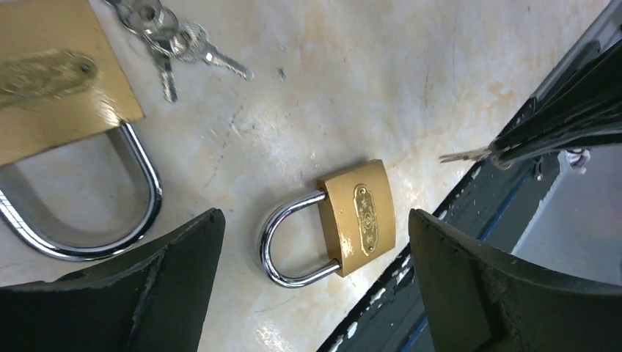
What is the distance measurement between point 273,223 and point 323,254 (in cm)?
5.2

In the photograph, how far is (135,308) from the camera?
76mm

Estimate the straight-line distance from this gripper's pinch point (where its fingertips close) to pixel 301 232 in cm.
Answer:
5.5

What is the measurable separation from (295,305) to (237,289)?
4.3 cm

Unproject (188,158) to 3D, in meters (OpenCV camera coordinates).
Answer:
(-0.065, -0.009, 0.161)

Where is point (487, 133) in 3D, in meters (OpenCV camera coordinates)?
(0.170, -0.042, 0.313)

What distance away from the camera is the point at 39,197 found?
129 mm

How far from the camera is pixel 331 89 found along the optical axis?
0.205 metres

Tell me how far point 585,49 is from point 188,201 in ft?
1.768

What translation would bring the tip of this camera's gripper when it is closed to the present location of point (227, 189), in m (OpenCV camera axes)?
(-0.048, -0.012, 0.024)

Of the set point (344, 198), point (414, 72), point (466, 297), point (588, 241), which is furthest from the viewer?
point (588, 241)

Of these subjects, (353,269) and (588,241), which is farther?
(588,241)

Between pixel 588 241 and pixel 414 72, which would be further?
pixel 588 241

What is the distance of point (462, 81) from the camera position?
283 mm

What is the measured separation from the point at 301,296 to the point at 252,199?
7.4 centimetres

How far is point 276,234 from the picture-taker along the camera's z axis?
192 mm

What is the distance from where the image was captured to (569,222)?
438 mm

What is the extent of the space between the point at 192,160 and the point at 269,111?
0.052 meters

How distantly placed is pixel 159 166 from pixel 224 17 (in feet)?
0.274

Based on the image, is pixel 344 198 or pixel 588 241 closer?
pixel 344 198

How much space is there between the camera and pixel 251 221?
0.182 metres

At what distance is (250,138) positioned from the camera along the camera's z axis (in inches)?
7.00

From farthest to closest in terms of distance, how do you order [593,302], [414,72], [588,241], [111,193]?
[588,241] > [414,72] > [111,193] > [593,302]

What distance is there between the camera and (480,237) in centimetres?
31.6

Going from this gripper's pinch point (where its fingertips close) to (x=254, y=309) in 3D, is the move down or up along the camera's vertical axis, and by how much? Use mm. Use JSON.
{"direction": "down", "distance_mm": 61}

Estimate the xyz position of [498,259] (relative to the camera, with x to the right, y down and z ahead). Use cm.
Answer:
(5.1, 2.3, 8.7)

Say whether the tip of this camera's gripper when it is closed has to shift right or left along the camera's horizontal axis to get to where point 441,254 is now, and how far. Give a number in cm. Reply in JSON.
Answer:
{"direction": "right", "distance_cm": 4.3}
